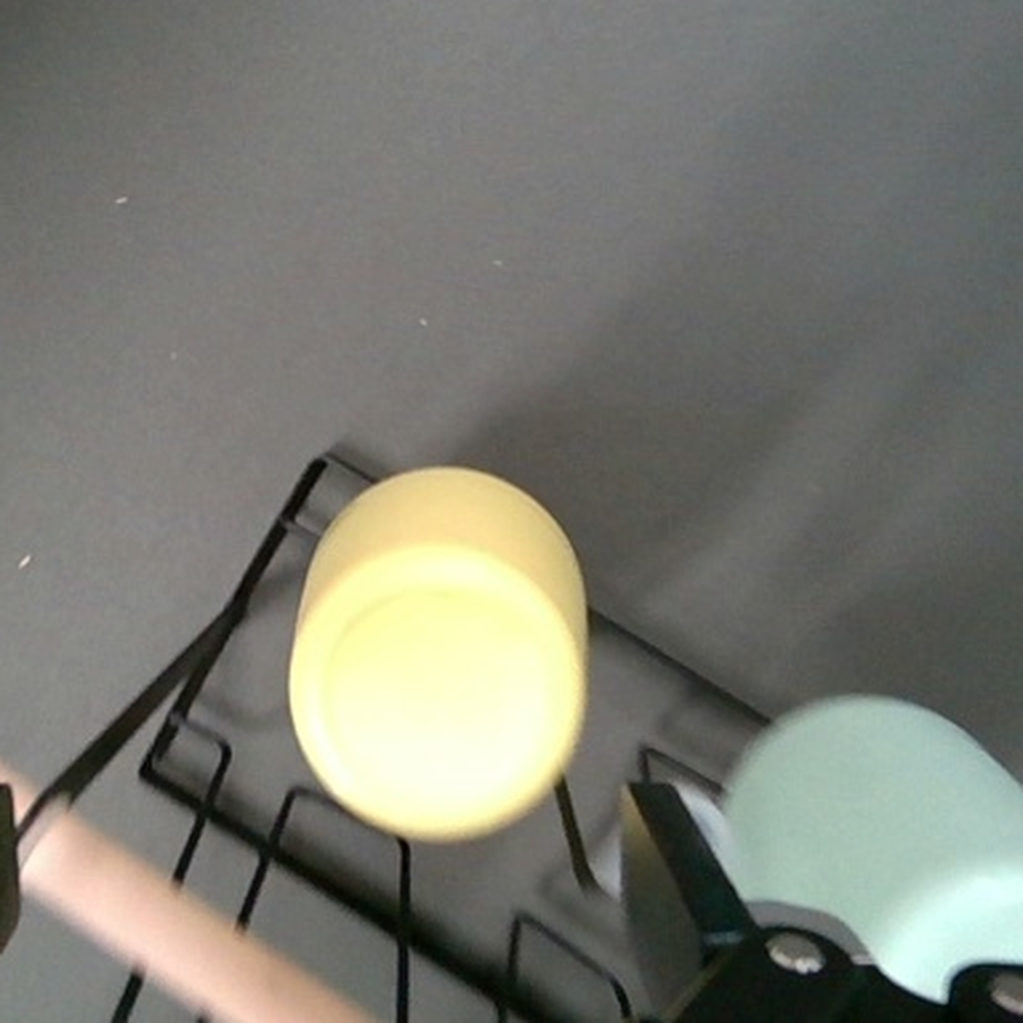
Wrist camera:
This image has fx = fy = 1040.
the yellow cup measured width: 57 mm
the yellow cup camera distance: 194 mm
